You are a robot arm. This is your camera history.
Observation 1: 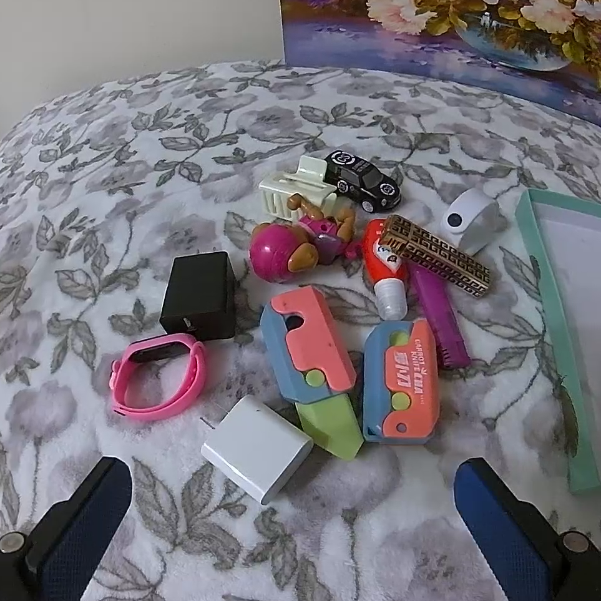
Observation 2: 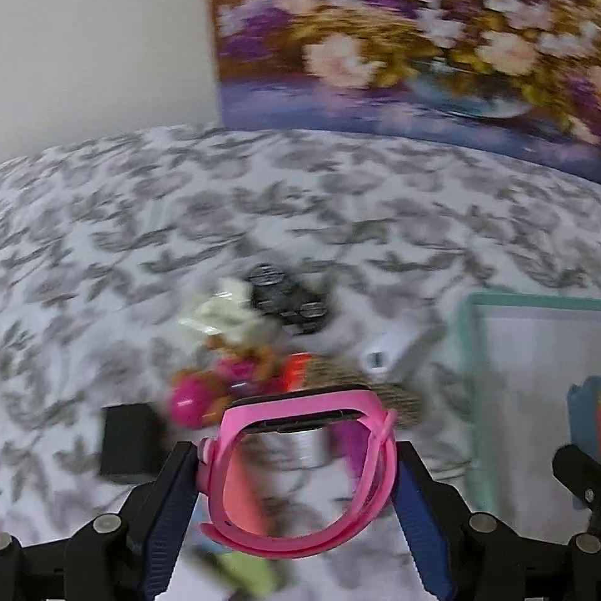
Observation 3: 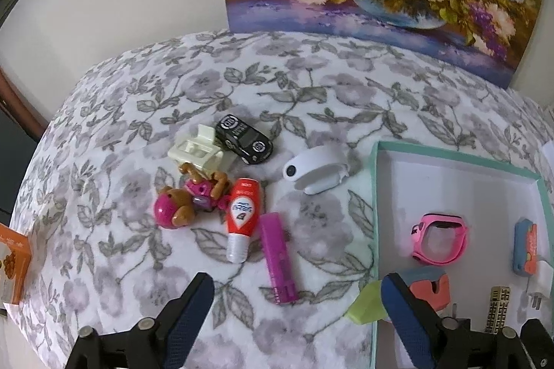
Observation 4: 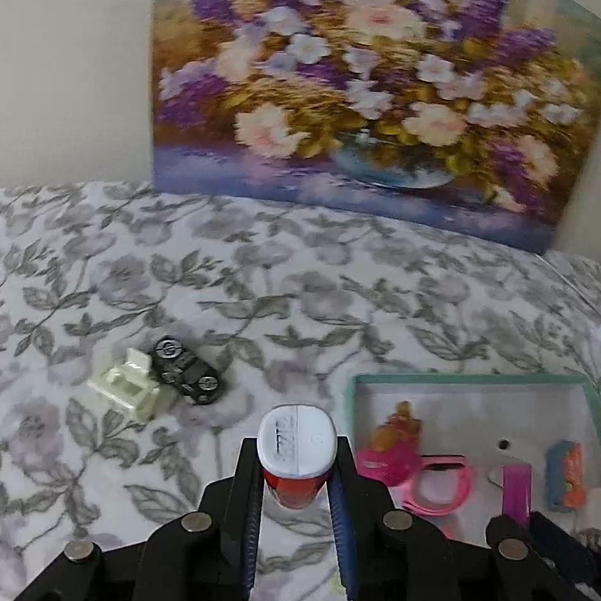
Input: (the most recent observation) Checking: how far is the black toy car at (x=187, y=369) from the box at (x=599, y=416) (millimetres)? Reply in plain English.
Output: Approximately 426 millimetres.
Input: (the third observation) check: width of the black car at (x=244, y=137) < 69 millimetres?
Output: Yep.
